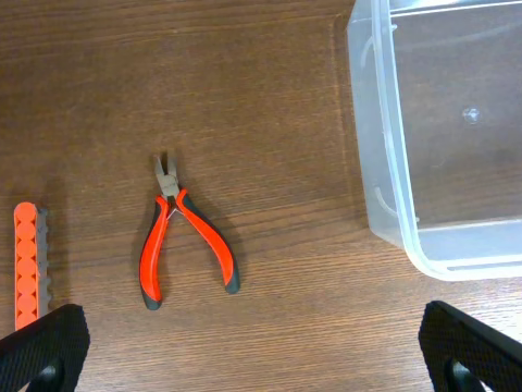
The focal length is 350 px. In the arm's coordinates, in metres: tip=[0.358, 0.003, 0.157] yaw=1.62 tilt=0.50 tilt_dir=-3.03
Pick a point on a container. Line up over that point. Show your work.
Container: pixel (476, 72)
Going straight down, the gripper lands at: (263, 252)
Gap right in the image ≈ 0.159 m
Gap up in the image ≈ 0.135 m
Image right, in the arm's axes = (cos(yaw), sin(yaw)) = (cos(1.62), sin(1.62)) = (-0.049, 0.999)
Image up, in the arm's axes = (-sin(yaw), cos(yaw)) = (-0.999, -0.049)
Move = gap right · image right + gap up · image up = 0.159 · (-0.049, 0.999) + 0.135 · (-0.999, -0.049) = (-0.143, 0.152) m
New position = tip + move = (0.358, 0.003) + (-0.143, 0.152) = (0.215, 0.155) m
Length of the move = √((-0.143)² + 0.152²) = 0.209 m
Lined up to begin with (within 0.02 m)? 0.209 ≥ 0.02, so no
